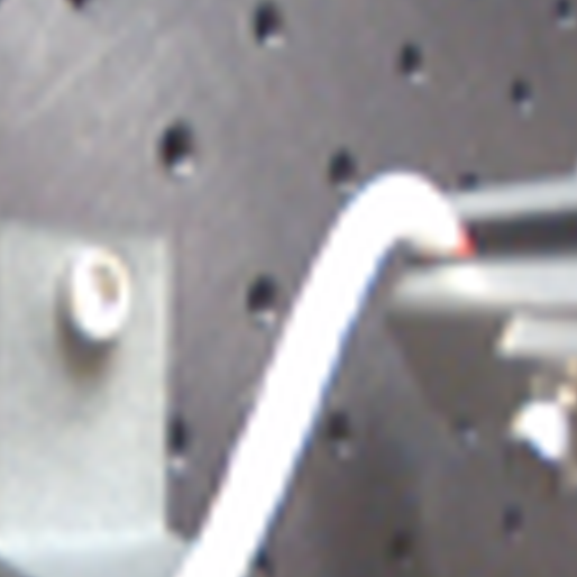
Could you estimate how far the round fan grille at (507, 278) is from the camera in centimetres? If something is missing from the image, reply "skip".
skip
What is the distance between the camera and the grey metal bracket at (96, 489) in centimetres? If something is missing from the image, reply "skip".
13.6
